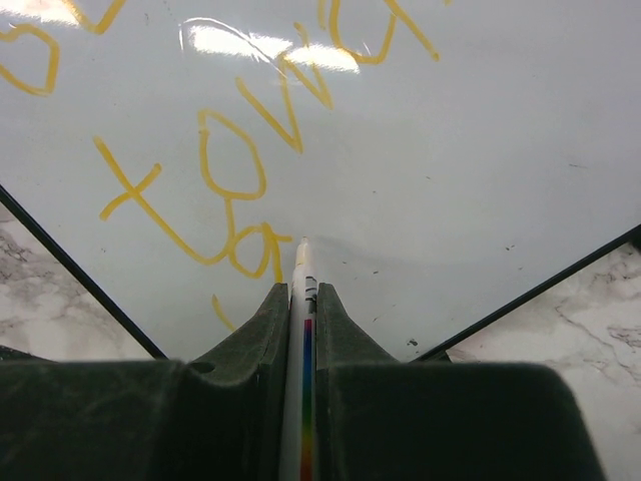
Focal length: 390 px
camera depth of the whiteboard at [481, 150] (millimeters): 192
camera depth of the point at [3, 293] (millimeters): 325
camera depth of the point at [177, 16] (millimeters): 157
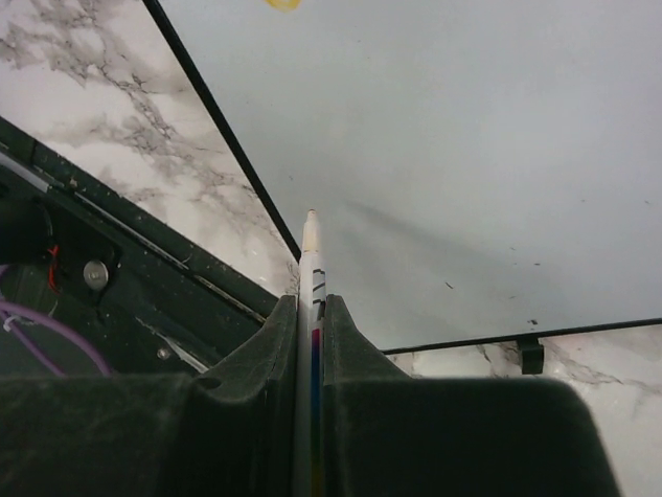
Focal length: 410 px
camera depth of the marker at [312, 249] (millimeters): 161
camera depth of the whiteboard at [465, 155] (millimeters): 178
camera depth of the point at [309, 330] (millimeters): 125
